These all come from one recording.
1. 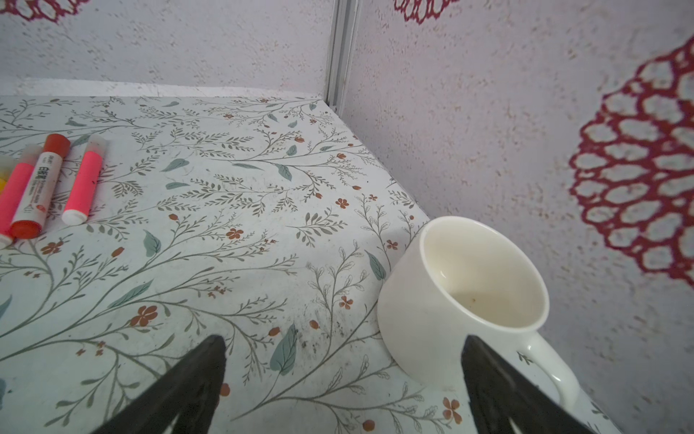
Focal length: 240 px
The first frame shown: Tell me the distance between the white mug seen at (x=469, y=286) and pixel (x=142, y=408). Just about 22.1 centimeters.
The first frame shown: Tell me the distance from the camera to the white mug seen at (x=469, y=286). Maybe 21.2 centimeters.
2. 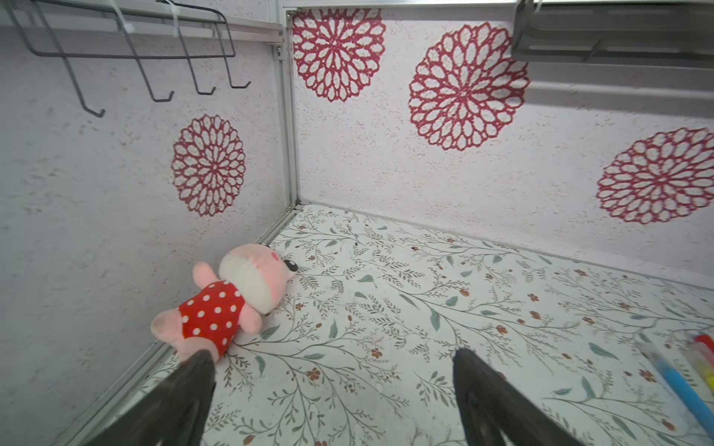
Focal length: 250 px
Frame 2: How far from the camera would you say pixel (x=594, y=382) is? It's roughly 32.5 centimeters from the lens.
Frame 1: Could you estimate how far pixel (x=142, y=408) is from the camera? Pixel (x=142, y=408) sits about 6.1 centimeters away.
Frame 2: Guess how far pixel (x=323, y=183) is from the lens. The camera is 69.3 centimeters from pixel (x=323, y=183).
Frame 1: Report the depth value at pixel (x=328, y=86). Roughly 56.3 centimeters from the viewpoint.
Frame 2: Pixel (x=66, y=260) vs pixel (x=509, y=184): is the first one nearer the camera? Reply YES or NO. YES.
